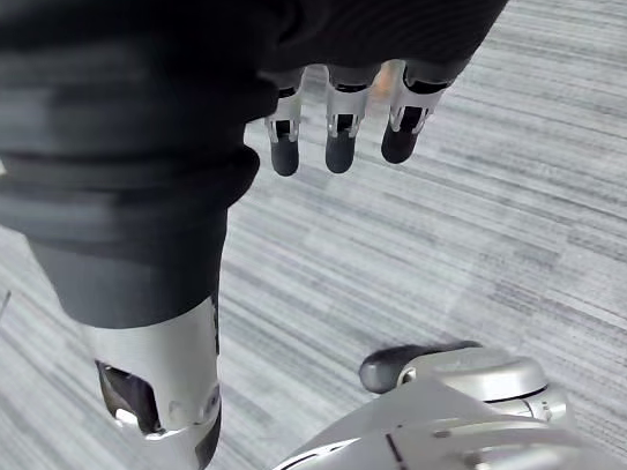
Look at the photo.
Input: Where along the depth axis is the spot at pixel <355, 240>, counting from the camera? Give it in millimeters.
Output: 615
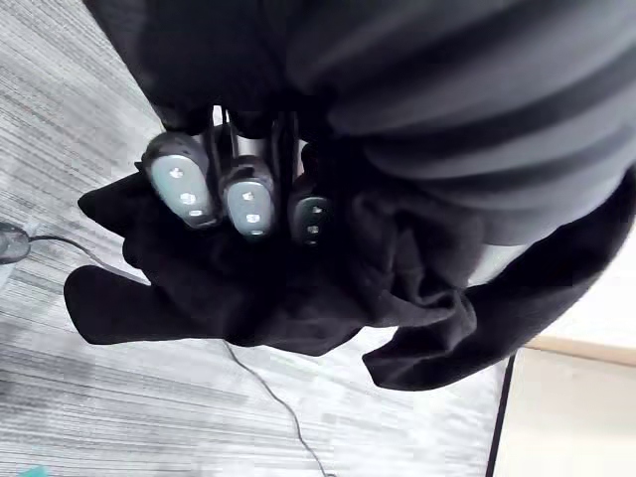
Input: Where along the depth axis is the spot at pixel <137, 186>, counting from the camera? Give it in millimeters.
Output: 111
